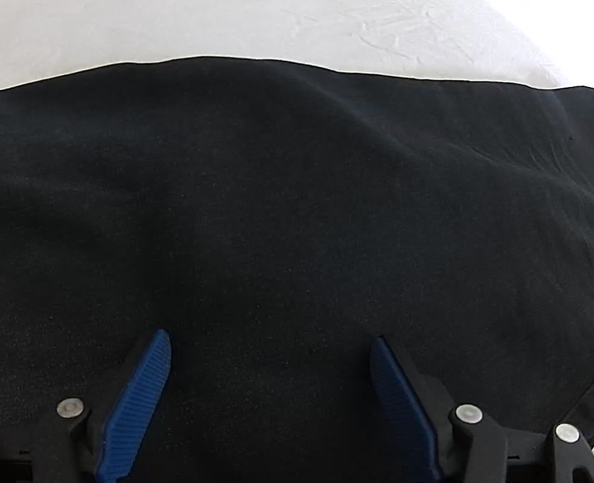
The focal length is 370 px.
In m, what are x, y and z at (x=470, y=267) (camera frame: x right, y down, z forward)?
(0.071, 0.011, 0.140)

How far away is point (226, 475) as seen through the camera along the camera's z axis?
90mm

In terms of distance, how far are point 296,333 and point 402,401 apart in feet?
0.138

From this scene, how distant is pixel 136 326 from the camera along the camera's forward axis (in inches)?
4.14

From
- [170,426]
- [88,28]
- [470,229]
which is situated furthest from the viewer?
[88,28]

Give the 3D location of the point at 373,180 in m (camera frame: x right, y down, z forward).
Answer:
(0.031, -0.025, 0.148)

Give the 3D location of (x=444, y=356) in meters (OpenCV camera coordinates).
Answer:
(0.053, 0.041, 0.121)

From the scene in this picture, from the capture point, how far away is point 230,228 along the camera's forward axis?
126 mm

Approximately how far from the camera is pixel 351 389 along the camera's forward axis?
11.0cm

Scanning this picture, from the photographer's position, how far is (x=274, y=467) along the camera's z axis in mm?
94

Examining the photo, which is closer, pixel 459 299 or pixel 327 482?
pixel 327 482

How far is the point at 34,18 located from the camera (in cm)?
18.5

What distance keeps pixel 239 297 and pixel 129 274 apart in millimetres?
38

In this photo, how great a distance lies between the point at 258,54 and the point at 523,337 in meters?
0.195

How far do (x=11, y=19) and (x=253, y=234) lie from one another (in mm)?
273

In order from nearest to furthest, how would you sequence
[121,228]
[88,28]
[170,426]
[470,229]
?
[170,426] < [121,228] < [470,229] < [88,28]

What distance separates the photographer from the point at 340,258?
130mm

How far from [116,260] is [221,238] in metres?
0.037

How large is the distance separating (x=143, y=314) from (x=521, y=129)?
23.6cm

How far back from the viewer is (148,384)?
0.086m

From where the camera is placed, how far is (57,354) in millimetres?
94

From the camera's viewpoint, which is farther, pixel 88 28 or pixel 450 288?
pixel 88 28
